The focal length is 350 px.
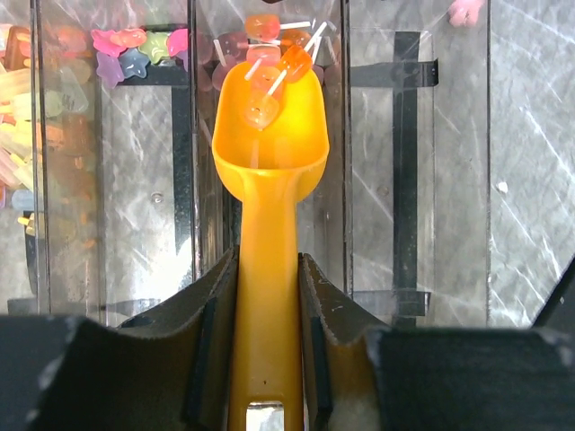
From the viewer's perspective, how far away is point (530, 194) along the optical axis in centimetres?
25.1

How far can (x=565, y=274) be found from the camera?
10.02 inches

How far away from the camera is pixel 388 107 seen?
245mm

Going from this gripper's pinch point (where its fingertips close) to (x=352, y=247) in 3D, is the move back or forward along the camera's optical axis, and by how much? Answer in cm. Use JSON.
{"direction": "forward", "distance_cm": 9.7}

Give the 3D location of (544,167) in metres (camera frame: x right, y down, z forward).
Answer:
(0.187, -0.036, 0.251)

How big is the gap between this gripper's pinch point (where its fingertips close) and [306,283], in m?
0.04

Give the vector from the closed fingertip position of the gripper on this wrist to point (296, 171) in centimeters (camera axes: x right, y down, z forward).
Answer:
(1.1, -3.8, 0.9)

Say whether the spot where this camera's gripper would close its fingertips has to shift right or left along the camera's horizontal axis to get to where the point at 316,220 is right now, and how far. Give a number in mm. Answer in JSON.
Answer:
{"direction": "right", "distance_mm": 27}

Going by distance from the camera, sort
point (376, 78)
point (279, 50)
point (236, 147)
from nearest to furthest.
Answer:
point (236, 147) → point (279, 50) → point (376, 78)

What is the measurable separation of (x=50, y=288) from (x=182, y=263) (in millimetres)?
93

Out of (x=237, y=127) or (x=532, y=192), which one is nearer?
(x=237, y=127)

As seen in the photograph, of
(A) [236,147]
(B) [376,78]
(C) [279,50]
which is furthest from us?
(B) [376,78]

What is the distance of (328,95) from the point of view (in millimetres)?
241

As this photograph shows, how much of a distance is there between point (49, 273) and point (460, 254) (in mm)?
289

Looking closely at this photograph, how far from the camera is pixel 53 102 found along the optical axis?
9.17 inches

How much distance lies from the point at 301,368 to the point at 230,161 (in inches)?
4.44

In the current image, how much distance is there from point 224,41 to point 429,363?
253 mm

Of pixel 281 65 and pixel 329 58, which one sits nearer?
pixel 281 65

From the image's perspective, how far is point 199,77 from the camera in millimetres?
234

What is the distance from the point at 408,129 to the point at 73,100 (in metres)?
0.23

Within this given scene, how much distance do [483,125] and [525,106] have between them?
0.110 feet

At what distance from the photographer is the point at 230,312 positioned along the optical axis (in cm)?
11.6

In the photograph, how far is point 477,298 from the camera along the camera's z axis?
0.25 metres

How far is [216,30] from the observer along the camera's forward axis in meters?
0.24

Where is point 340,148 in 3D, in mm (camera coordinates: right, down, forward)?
(37, -47, 240)

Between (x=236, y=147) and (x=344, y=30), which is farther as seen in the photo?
(x=344, y=30)

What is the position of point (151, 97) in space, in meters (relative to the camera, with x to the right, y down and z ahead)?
(-0.092, -0.082, 0.238)
